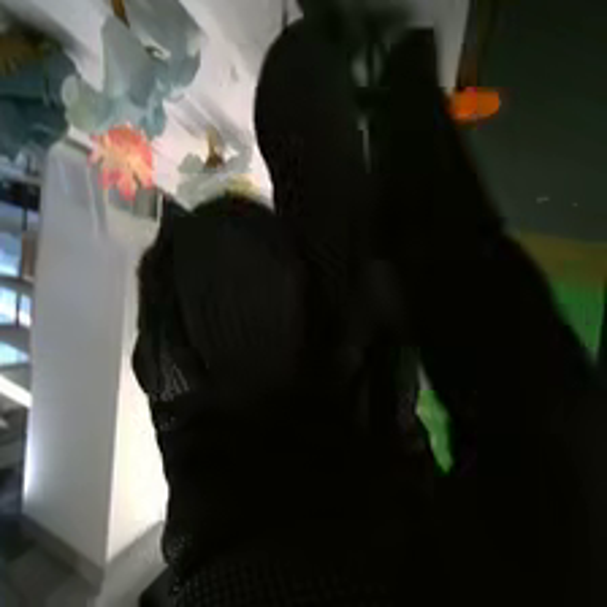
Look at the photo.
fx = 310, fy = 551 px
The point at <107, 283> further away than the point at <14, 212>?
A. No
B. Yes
A.
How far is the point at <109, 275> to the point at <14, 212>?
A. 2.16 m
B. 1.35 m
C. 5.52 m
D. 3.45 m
A.
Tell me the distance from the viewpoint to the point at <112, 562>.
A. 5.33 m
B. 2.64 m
B.
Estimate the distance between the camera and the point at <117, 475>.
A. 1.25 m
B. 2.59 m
B.
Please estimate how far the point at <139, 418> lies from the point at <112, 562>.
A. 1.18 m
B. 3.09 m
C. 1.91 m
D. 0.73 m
D.
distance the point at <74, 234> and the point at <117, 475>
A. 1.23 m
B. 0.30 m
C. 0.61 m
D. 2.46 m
A.
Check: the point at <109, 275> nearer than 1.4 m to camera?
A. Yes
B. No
B.
